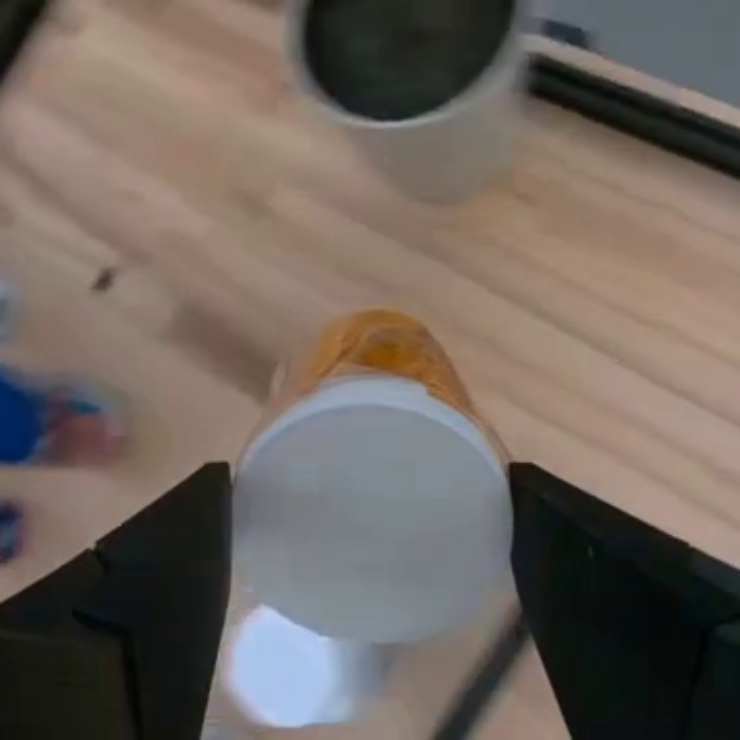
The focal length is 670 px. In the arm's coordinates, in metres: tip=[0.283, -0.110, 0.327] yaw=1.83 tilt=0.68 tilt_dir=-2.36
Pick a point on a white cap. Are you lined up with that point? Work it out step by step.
White cap: at (368, 512)
Spot straight below the gripper: (375, 488)
Offset right in the image ≈ -0.001 m
Offset up in the image ≈ -0.004 m
Image right, in the arm's axes = (cos(yaw), sin(yaw)) = (cos(1.83), sin(1.83)) = (-0.256, 0.967)
Image up, in the arm's axes = (-sin(yaw), cos(yaw)) = (-0.967, -0.256)
Move = offset right · image right + offset up · image up = -0.001 · (-0.256, 0.967) + (-0.004) · (-0.967, -0.256) = (0.004, 0.000) m
New position = tip + move = (0.283, -0.110) + (0.004, 0.000) = (0.287, -0.110) m
Length of the move = √(0.004² + 0.000²) = 0.004 m
Lined up (within 0.02 m)? 0.004 < 0.02, so yes
